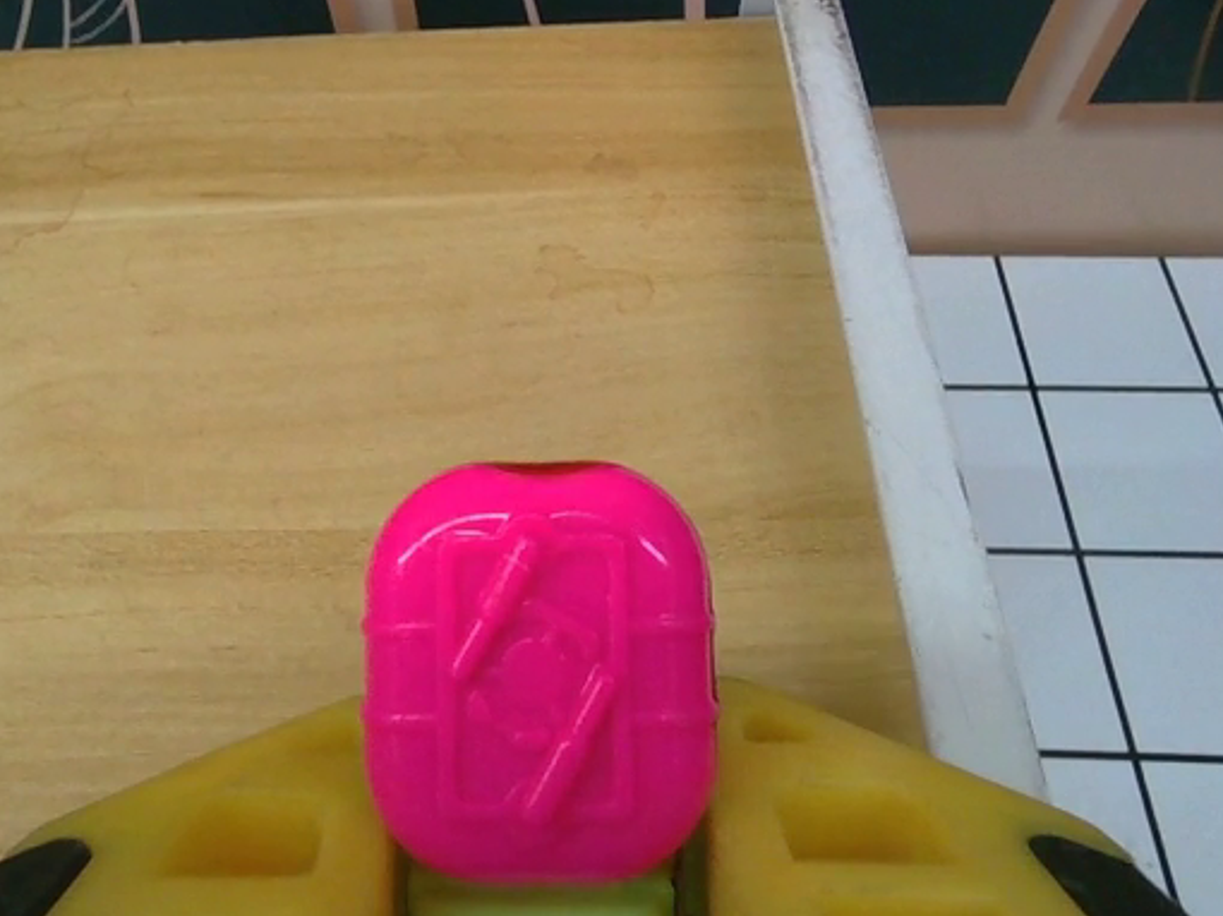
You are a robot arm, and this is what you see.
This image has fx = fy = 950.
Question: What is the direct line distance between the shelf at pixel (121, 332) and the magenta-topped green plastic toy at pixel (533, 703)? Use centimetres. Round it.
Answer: Around 14 centimetres.

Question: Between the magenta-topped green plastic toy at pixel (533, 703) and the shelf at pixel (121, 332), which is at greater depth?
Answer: That would be the shelf.

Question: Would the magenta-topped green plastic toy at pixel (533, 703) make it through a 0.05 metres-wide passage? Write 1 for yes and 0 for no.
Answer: 1

